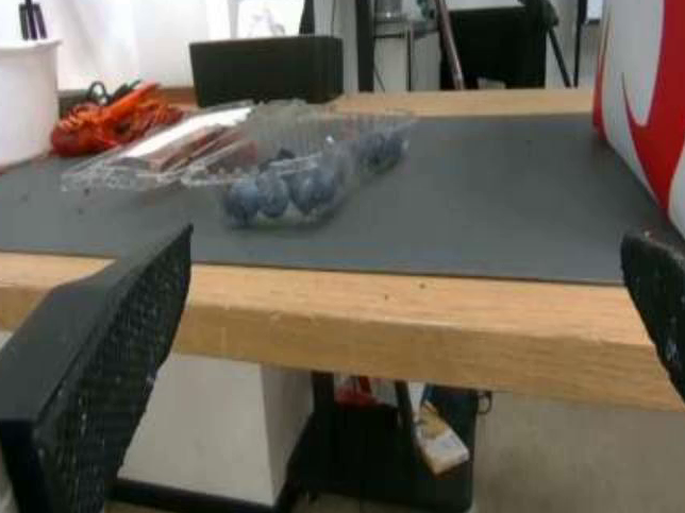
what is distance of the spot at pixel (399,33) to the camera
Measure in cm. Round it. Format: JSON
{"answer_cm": 182}
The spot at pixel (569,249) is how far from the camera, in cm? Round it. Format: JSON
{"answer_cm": 26}
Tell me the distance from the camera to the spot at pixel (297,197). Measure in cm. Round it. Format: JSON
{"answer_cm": 31}
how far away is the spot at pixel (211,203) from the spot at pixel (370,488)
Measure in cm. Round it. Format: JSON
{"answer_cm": 93}
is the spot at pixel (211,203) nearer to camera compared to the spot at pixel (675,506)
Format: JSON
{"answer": true}
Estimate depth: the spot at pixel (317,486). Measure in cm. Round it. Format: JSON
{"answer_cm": 121}
